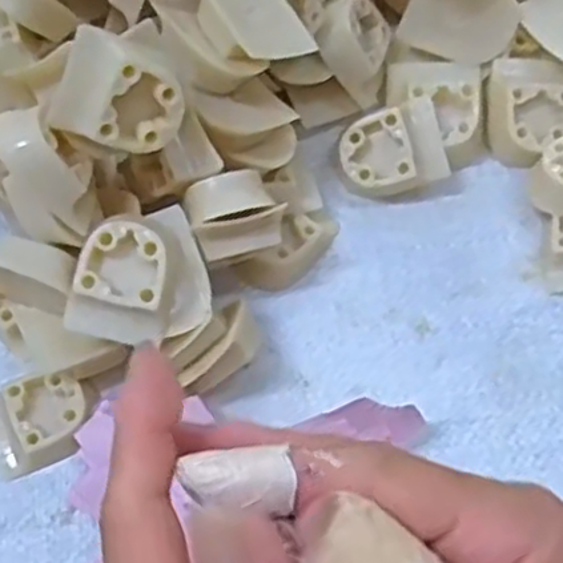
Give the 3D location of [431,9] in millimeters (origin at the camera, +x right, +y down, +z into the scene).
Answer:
(64, -117, 391)

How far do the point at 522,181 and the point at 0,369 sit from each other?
242 mm

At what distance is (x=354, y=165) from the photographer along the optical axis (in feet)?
1.246

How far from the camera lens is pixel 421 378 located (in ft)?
1.174

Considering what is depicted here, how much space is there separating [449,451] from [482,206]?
11.4 cm

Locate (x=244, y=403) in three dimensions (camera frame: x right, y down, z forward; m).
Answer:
(-0.015, 0.049, 0.347)

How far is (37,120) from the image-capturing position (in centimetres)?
29.0

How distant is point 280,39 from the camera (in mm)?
338

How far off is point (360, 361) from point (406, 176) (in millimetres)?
81

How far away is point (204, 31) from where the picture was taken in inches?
12.98

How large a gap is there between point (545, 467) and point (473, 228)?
108 millimetres

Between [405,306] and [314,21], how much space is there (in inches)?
4.90

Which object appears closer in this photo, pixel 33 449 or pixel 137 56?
pixel 137 56

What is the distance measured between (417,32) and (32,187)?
7.64 inches

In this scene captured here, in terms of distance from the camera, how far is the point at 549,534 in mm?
204

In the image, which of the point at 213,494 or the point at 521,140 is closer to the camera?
the point at 213,494

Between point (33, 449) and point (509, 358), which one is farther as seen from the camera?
point (509, 358)

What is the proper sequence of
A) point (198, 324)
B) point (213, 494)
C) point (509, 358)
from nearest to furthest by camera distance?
point (213, 494)
point (198, 324)
point (509, 358)

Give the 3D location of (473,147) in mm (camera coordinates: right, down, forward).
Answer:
(85, -60, 404)

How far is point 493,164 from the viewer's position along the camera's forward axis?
15.95 inches

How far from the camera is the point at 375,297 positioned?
1.224 feet

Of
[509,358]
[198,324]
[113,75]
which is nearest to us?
[113,75]

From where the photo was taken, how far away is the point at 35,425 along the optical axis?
323 mm
